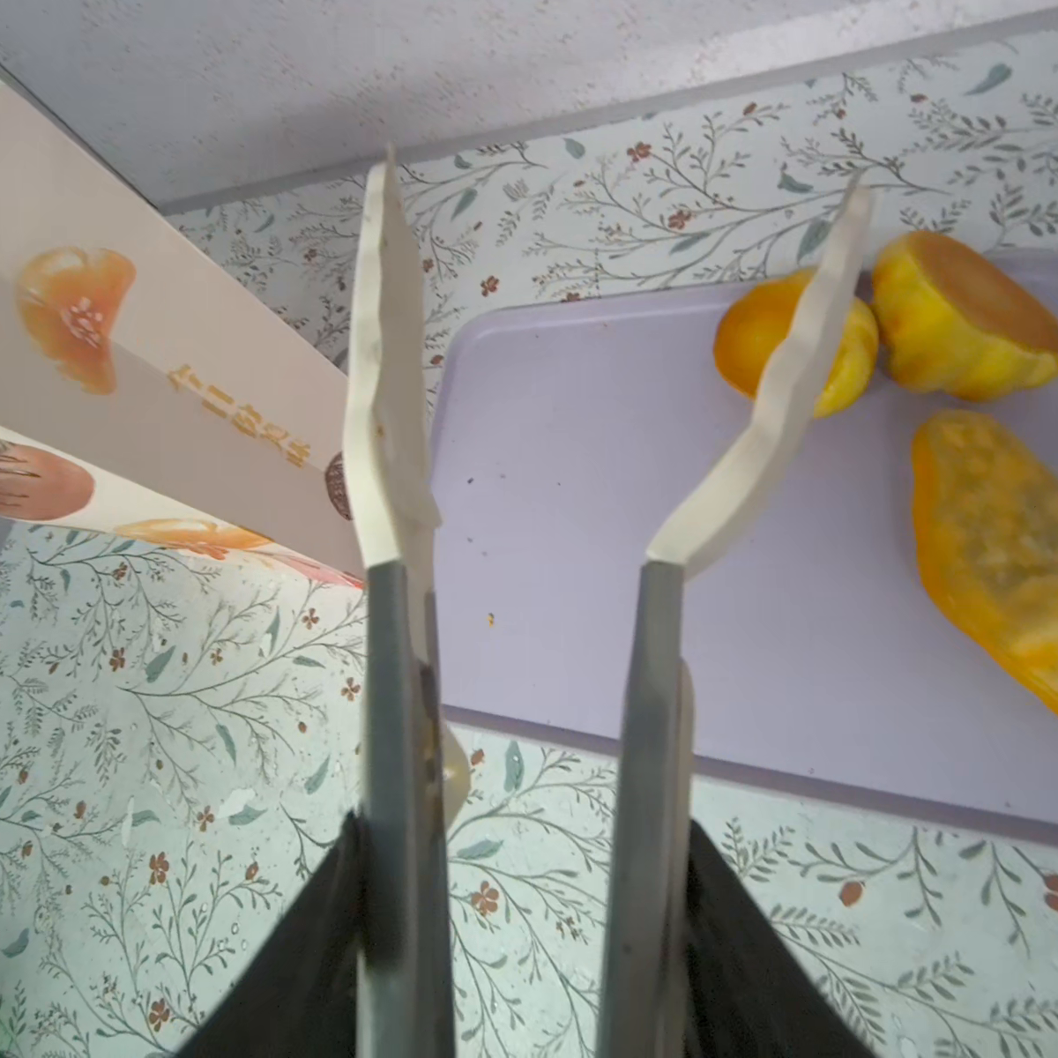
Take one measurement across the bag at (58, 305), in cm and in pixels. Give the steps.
Actual size ≈ 14.9 cm
Edges: (10, 517), (93, 158)
Size in pixels = √((93 − 10)² + (517 − 158)²) = 368 px
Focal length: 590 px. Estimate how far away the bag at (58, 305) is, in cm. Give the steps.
Distance = focal length × actual size ÷ size in pixels = 590 × 14.9 ÷ 368 = 23.9 cm
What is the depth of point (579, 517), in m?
0.37
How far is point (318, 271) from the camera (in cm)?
55.3
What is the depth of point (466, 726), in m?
0.34
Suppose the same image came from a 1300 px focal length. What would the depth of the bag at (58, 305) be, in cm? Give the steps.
Distance = focal length × actual size ÷ size in pixels = 1300 × 14.9 ÷ 368 = 52.6 cm
